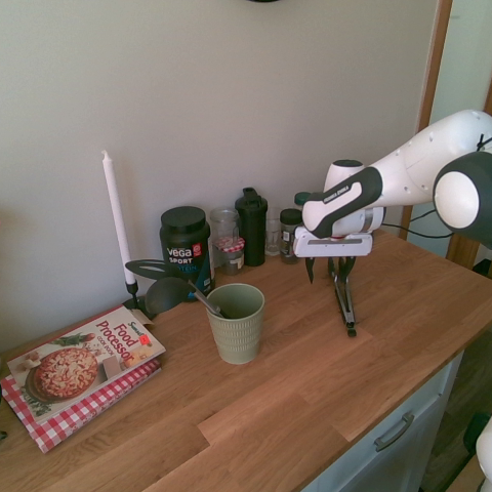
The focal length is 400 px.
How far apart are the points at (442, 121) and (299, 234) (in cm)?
48.1
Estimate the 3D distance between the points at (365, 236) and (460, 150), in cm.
47.5
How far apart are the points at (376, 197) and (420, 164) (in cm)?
10.2
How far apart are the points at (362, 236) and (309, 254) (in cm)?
13.9
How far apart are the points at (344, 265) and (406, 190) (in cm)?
45.1
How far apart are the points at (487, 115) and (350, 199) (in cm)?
24.7
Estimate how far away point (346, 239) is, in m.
1.015
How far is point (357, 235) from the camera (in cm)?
99.4
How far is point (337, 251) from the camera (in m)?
1.031
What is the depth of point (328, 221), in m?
0.797
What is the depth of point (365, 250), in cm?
103.5
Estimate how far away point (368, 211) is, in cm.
83.9
